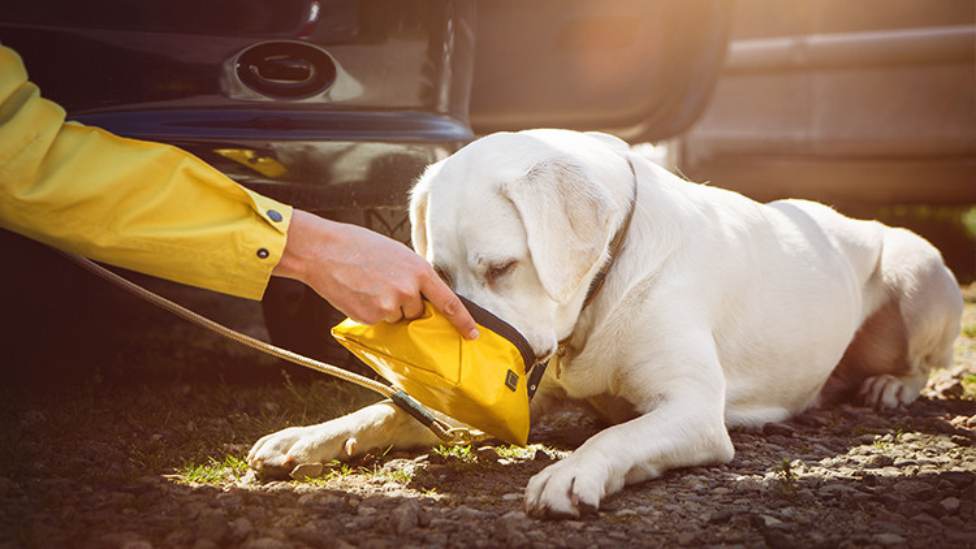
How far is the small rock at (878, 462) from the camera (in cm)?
253.7
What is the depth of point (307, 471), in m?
2.32
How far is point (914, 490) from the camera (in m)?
2.23
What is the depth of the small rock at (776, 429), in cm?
297.5
